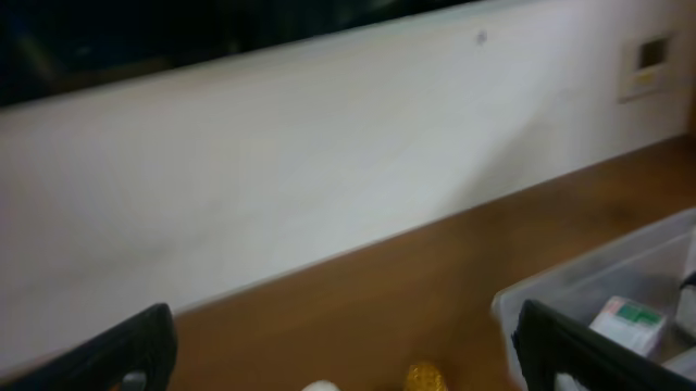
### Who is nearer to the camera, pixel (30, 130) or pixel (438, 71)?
pixel (30, 130)

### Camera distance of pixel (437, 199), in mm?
731

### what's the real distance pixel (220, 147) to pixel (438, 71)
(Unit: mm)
407

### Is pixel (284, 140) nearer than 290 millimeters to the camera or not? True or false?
false

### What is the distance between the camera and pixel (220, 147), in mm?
575

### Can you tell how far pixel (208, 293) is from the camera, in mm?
648

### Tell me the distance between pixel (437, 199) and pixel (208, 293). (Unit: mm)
482

